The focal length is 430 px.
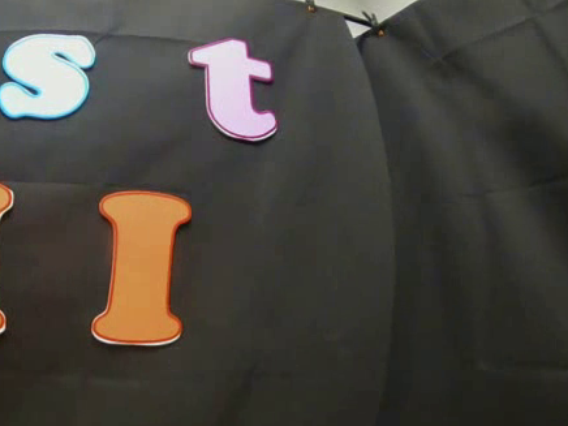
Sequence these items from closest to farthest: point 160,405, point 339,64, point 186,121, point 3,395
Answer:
point 3,395 < point 160,405 < point 186,121 < point 339,64

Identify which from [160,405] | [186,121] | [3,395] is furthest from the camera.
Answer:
[186,121]

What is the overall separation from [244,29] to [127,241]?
68.0 centimetres

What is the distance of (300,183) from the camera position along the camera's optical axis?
90.9 centimetres

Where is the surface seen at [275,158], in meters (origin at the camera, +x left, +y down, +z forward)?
(0.013, -0.130, 0.898)

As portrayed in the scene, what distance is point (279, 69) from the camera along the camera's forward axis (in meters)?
0.992

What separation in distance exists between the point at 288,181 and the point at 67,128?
1.520 feet

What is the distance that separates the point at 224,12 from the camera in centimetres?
96.3

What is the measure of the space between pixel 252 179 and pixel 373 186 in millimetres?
322

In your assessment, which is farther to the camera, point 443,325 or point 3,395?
point 443,325

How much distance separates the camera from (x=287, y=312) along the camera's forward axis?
832 millimetres

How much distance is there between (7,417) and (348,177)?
916 mm

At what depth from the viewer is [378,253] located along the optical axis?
96.4 cm

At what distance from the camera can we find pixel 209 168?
2.704 ft

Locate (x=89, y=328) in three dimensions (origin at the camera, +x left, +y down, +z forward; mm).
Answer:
(336, 235, 657)

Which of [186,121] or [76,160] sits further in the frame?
[186,121]

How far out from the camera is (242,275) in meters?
0.806

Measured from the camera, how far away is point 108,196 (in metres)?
0.714

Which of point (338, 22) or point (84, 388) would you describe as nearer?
point (84, 388)

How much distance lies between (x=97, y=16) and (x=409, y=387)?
1.135 m

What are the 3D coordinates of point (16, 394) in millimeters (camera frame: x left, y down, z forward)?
(451, 373, 568)

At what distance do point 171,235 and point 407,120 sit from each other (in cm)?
69.1

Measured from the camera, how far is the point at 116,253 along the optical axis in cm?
70.1
